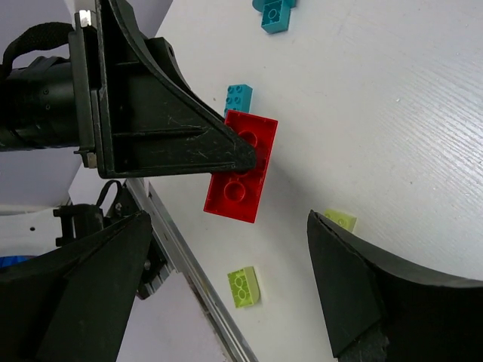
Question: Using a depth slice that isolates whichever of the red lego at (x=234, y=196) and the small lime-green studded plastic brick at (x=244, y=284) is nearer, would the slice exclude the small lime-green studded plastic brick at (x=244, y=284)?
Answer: yes

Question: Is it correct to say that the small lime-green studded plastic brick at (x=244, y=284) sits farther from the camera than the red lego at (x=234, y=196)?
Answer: yes

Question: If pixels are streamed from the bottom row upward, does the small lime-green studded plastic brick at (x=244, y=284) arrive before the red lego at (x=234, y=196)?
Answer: yes

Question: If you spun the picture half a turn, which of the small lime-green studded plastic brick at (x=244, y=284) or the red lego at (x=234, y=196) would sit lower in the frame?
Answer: the red lego

